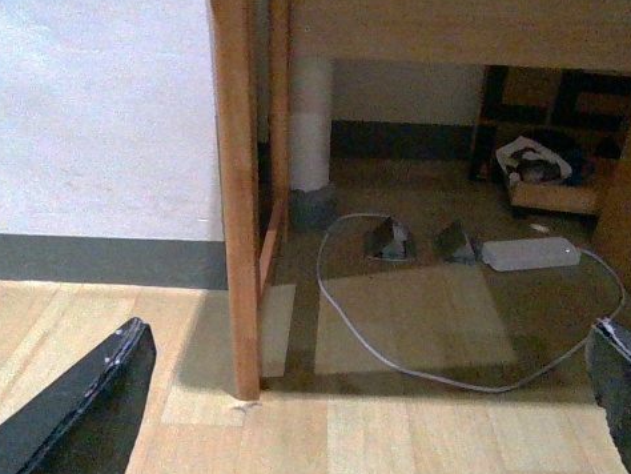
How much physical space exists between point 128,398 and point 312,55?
1023 mm

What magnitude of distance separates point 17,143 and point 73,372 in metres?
0.983

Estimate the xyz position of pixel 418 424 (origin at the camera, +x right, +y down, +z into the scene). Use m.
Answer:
(0.145, 0.261, 0.742)

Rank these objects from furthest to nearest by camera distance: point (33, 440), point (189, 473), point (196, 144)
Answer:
point (196, 144) > point (189, 473) > point (33, 440)

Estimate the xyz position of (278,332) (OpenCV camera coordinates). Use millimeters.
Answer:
(-61, 158, 889)

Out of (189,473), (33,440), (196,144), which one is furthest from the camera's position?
(196,144)

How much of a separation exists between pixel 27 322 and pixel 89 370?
3.151ft

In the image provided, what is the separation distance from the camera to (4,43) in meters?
0.821

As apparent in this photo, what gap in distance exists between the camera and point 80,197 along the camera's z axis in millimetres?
979

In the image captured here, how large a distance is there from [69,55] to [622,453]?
0.913 m

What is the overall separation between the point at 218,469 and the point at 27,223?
629mm

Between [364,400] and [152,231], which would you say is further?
[152,231]

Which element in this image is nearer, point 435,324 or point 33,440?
point 33,440

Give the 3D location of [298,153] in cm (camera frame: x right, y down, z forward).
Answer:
(-3.4, -17.3, 110.3)

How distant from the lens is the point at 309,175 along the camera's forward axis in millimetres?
1131

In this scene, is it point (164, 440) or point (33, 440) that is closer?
point (33, 440)

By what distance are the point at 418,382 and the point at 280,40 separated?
0.625m

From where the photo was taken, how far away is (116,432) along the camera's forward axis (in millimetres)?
86

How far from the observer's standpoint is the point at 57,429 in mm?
72

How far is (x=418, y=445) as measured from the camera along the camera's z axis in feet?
2.332

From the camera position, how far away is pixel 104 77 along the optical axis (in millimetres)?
844

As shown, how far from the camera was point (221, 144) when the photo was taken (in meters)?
0.567

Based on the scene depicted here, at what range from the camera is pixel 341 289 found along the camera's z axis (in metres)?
0.987
